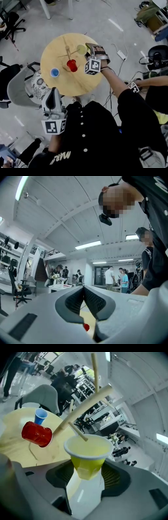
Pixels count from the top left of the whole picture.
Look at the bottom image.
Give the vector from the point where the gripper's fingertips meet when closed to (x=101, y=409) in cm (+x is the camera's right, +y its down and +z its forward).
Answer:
(87.1, -139.6, 213.3)

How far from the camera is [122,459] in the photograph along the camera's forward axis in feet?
9.577

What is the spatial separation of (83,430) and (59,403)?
1.412 meters

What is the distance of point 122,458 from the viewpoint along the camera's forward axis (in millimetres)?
2940

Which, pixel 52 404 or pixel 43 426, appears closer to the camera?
pixel 43 426

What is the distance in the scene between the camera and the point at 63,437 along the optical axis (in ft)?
1.201

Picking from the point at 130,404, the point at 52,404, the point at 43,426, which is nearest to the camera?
the point at 43,426

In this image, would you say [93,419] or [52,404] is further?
[93,419]

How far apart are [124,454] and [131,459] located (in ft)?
2.526

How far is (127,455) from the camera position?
280.0 centimetres

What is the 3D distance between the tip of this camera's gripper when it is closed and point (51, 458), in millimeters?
211

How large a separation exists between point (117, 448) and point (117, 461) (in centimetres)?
314.3

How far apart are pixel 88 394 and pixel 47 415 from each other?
2423mm

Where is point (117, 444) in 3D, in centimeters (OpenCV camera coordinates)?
(82.9, 21.4, 107.9)

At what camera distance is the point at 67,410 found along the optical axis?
2176 mm

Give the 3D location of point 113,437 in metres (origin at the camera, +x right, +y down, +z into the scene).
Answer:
(0.803, 0.034, 1.245)

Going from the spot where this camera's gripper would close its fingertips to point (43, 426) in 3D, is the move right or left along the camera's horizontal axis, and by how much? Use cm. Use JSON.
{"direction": "left", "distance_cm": 25.9}

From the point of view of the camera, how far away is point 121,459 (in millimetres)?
2942

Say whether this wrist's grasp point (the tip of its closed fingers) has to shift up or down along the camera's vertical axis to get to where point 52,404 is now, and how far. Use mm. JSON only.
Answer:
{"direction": "up", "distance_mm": 476}

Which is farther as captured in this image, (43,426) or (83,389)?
(83,389)

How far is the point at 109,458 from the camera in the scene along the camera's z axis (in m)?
1.055

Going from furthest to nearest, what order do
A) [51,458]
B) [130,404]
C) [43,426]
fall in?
[130,404], [43,426], [51,458]

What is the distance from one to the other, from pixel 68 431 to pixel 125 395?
3.175 meters

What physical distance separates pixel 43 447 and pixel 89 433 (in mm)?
2716

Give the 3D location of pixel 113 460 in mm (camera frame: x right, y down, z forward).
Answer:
(891, 743, 1275)

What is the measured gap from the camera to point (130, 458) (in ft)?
8.043

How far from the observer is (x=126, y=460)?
2106 mm
